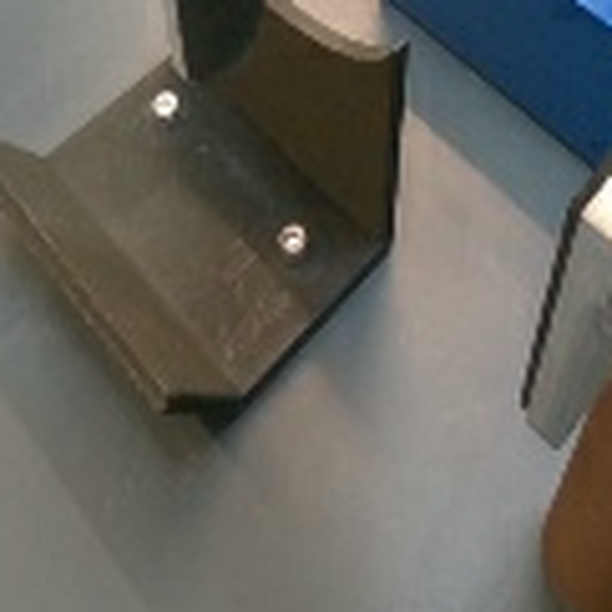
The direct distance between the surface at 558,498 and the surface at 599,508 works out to 2.6 centimeters.
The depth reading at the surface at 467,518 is 25.3 centimeters.
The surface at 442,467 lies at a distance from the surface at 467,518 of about 1.6 centimeters.
